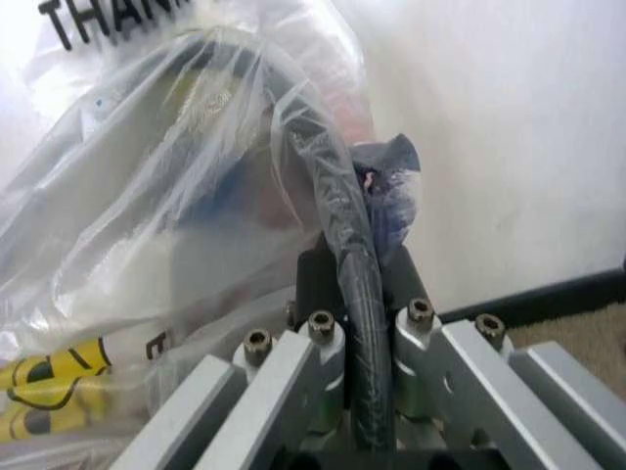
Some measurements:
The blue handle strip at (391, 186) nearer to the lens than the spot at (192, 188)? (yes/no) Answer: Yes.
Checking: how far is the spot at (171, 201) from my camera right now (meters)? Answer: Maybe 0.160 m.
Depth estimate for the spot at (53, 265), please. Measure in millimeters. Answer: 171 mm or so.
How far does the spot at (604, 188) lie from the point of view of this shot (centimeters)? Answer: Roughly 39.9 cm from the viewpoint.
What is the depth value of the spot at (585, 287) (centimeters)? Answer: Estimated at 45.9 cm.
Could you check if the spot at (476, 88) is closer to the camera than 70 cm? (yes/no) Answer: Yes.
